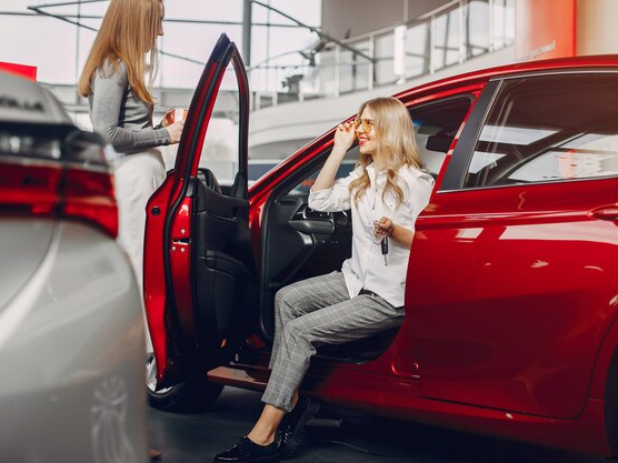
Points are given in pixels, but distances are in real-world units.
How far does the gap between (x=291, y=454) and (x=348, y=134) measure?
3.77 feet

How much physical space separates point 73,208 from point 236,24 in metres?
18.1

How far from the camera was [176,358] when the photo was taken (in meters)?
3.04

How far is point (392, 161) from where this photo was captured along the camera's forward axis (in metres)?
2.97

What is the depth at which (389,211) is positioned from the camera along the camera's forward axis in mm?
2910

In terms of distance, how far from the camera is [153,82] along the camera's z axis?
3.17 meters

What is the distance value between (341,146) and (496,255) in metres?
0.82

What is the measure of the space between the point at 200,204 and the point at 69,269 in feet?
6.11

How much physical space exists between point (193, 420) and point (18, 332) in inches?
102

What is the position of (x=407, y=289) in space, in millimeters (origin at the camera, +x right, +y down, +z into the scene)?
(302, 177, 2649)

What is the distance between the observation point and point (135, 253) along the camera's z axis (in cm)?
318

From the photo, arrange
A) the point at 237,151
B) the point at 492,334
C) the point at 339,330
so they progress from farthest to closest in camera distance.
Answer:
the point at 237,151, the point at 339,330, the point at 492,334

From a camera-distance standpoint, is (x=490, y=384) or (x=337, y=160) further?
(x=337, y=160)

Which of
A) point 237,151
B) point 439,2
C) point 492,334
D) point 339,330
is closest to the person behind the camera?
point 492,334

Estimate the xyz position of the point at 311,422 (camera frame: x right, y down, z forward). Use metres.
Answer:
(0.01, 0.77, 3.46)

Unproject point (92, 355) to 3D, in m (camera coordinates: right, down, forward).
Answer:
(-0.29, 0.17, 1.16)

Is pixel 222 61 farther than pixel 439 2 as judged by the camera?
No

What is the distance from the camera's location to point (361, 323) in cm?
291

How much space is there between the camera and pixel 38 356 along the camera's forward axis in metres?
1.08

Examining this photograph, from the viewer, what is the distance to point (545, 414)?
94.9 inches

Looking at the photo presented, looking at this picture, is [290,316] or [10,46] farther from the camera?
[10,46]

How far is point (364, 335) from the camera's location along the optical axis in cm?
294

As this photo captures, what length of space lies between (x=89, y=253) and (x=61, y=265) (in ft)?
0.22
